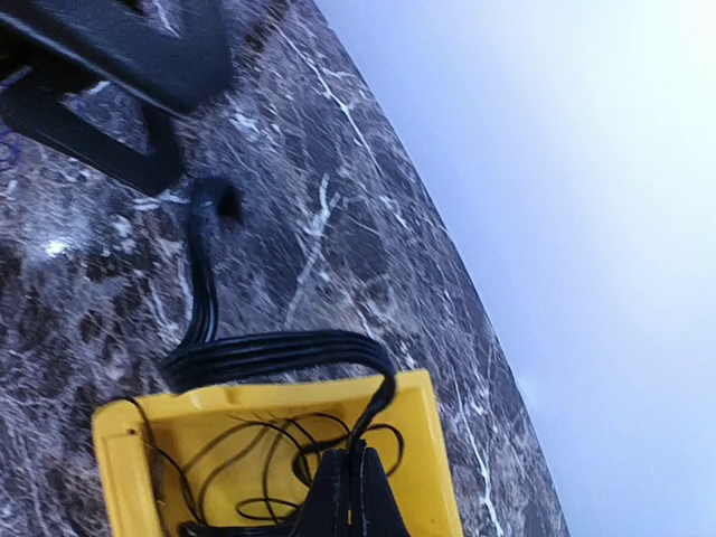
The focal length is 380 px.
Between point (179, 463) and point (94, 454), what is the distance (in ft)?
0.16

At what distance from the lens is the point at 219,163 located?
0.945 ft

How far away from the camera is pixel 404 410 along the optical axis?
8.37 inches

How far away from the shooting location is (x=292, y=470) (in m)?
0.22

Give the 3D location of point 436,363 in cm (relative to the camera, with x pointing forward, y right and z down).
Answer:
(35.3, 8.5, 9.0)

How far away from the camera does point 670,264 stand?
1.051 feet

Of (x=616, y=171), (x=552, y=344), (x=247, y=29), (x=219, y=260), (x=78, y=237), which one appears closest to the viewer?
(x=78, y=237)

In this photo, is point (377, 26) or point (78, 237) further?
point (377, 26)

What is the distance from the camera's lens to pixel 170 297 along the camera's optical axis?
221 mm

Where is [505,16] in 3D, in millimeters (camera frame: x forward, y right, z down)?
(393, 204, -328)

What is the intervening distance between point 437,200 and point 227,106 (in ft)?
1.01

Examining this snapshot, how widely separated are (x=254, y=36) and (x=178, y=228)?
0.979 ft

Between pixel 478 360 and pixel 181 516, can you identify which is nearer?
pixel 181 516

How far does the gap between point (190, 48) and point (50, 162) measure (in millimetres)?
215

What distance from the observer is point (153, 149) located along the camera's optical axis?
0.10 m

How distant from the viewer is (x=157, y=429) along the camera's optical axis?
0.591 feet

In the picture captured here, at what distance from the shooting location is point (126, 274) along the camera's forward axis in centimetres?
20.7

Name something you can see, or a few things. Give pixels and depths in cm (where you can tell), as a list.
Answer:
- black cable (280, 352)
- yellow bin (442, 459): 19.9 cm
